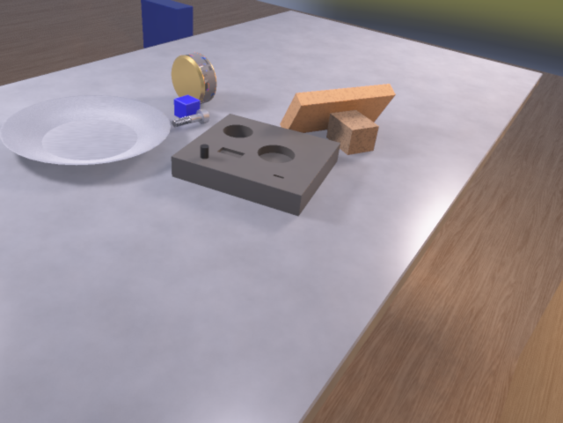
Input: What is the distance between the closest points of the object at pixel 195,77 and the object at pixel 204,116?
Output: 3.3 cm
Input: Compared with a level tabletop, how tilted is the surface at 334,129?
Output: 90 deg
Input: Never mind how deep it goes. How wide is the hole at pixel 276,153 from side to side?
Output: 5.2 cm
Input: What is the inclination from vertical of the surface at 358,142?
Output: 0 deg
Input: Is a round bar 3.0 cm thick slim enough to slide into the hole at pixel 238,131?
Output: yes
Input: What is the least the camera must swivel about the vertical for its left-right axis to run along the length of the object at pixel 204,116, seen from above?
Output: 43 deg
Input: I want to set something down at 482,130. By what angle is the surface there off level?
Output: 0 deg
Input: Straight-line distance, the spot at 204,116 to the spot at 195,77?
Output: 7.6 cm
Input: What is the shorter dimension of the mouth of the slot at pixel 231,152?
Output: 1.6 cm
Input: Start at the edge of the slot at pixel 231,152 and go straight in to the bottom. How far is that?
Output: 0.5 cm
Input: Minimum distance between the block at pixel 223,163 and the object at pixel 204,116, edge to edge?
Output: 3.8 cm
